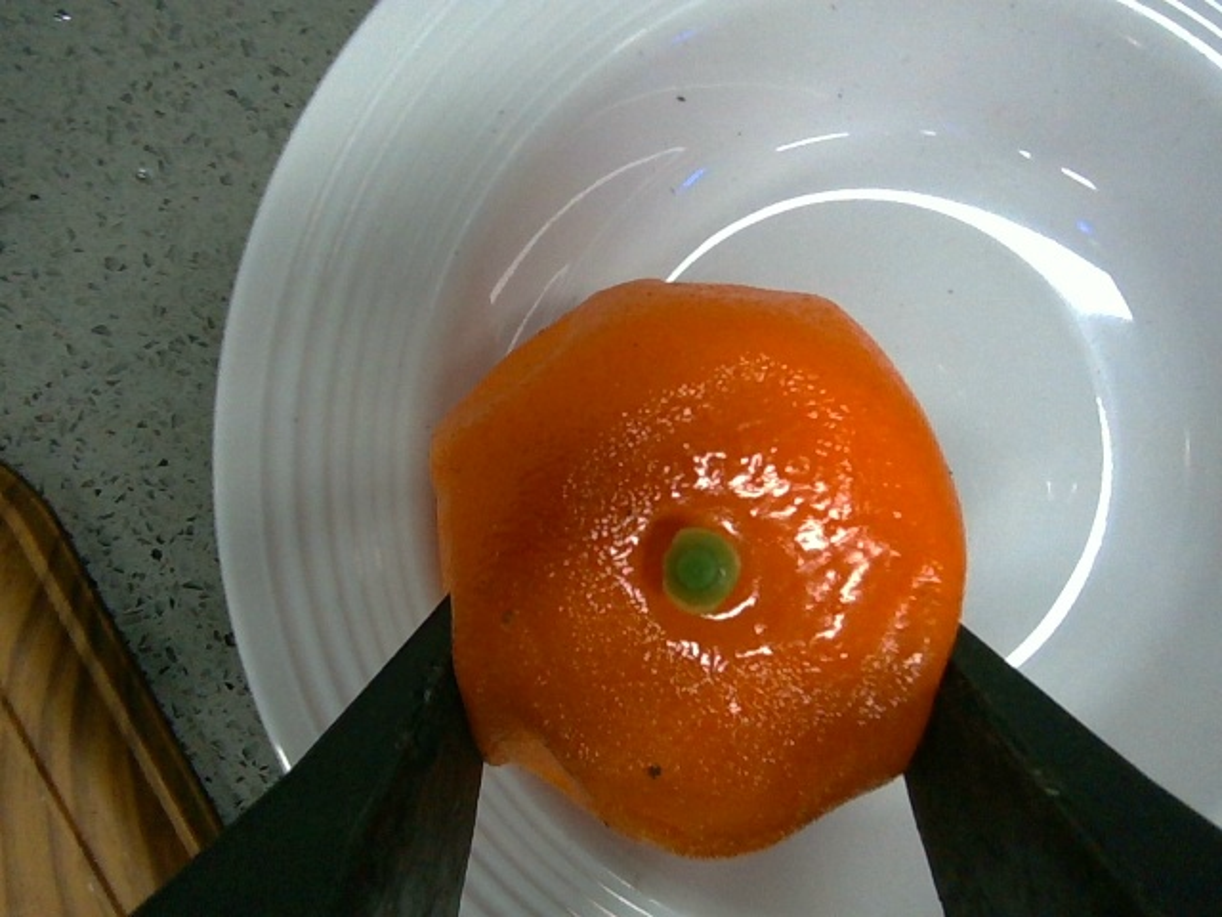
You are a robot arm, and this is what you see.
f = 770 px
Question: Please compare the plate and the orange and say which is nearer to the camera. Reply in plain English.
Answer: The orange, I think.

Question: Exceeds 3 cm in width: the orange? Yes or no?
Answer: yes

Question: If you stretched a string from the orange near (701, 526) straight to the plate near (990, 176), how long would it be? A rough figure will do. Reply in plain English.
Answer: approx 10 cm

